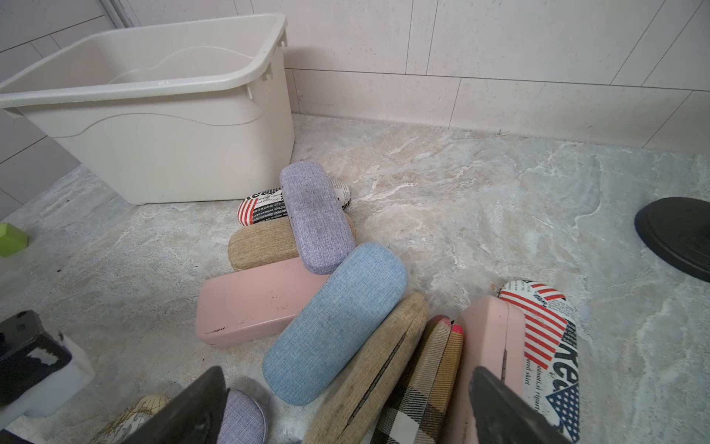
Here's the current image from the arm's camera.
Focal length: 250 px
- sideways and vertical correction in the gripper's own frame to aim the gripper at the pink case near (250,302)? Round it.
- The gripper should go 10 centimetres to the left and 9 centimetres down.
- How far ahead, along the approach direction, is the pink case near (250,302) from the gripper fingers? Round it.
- Close to 15 centimetres.
